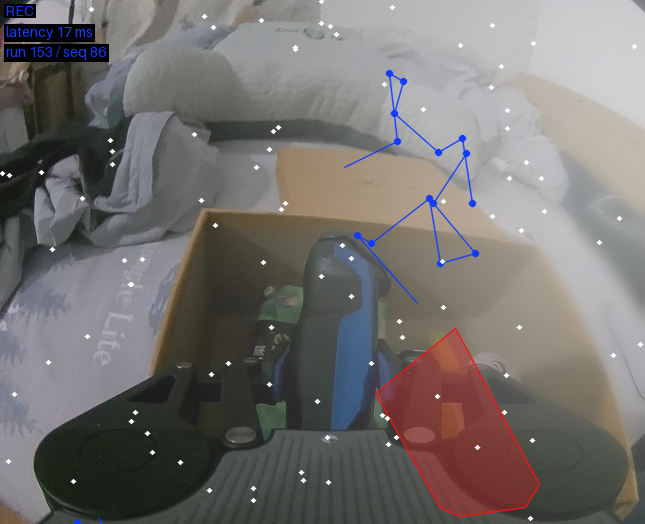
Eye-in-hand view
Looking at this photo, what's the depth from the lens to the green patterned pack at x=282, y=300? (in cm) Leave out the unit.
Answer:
22.6
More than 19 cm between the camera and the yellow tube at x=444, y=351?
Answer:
yes
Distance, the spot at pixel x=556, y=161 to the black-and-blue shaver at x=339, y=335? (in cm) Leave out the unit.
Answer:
102.2
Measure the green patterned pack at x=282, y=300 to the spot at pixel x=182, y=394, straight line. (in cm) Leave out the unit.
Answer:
15.5
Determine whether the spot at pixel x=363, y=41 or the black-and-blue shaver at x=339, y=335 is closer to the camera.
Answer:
black-and-blue shaver at x=339, y=335
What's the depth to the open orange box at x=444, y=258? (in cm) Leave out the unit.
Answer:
24.1
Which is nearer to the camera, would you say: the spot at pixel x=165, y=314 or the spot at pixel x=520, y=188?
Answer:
spot at pixel x=165, y=314
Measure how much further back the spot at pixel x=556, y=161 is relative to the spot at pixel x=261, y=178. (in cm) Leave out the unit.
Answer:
24.1
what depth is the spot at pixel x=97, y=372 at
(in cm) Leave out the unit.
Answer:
19.8
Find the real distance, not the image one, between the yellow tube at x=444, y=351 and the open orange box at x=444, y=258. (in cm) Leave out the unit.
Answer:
8.6
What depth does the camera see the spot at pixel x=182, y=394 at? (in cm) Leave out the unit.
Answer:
7.2
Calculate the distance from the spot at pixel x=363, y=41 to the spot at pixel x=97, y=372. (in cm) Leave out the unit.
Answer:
82.2
